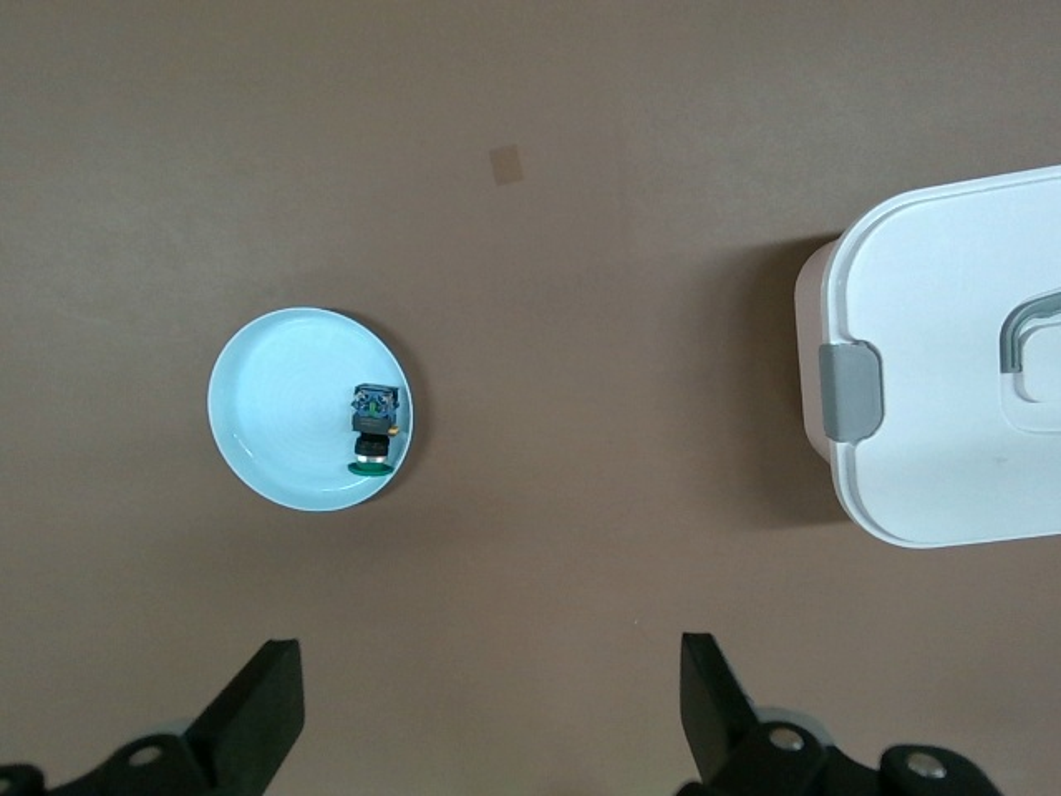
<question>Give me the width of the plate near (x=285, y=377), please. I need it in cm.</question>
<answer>18.6 centimeters.</answer>
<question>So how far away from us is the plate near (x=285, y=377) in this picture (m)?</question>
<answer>0.583 meters.</answer>
